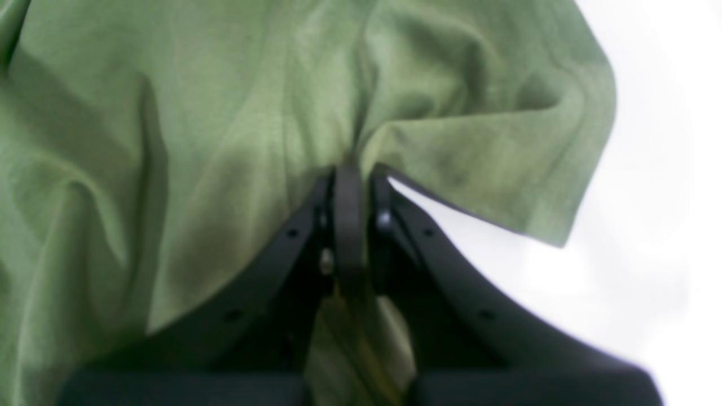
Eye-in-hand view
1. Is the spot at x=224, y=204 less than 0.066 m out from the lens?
No.
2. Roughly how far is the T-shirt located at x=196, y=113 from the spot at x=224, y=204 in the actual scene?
39 mm.
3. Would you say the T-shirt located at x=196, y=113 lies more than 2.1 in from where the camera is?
Yes.
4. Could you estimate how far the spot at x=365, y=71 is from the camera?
127 mm.
